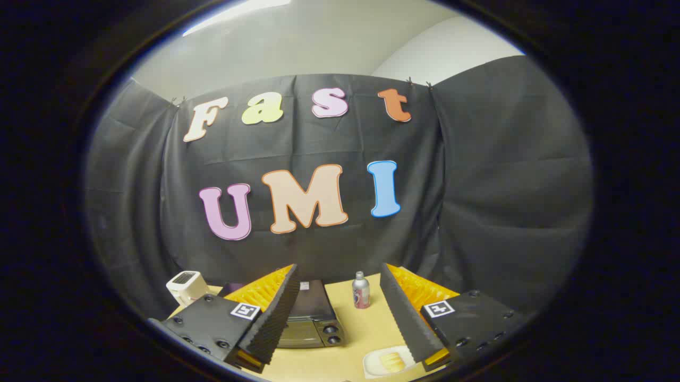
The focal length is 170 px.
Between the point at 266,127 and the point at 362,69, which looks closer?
the point at 266,127

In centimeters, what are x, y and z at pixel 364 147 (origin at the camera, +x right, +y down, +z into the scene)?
(10.4, -28.9, 83.2)

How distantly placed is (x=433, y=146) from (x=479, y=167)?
320mm

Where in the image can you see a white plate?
(375, 366)

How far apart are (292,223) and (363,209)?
1.134ft

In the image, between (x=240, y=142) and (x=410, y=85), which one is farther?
(x=410, y=85)

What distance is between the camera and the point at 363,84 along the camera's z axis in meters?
0.852

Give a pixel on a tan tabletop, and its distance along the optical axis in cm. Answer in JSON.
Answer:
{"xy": [366, 323], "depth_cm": 44.7}

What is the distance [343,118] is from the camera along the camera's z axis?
0.818 meters

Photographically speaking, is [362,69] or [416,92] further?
[362,69]

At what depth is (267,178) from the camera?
735mm

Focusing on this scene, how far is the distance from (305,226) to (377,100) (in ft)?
2.945

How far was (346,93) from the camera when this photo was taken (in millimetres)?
828

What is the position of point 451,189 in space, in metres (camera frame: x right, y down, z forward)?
(0.645, -0.058, 0.899)

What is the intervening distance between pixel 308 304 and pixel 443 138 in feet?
3.873

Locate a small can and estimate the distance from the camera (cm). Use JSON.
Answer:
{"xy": [360, 291], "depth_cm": 52.1}

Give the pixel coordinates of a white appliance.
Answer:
[186,286]

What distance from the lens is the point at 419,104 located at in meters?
0.920

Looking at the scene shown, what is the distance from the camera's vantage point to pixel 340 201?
0.808 meters

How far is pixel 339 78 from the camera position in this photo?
0.824 m

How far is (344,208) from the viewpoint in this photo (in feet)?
2.678

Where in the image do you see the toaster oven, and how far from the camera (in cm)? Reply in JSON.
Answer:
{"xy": [310, 318], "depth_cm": 30.0}
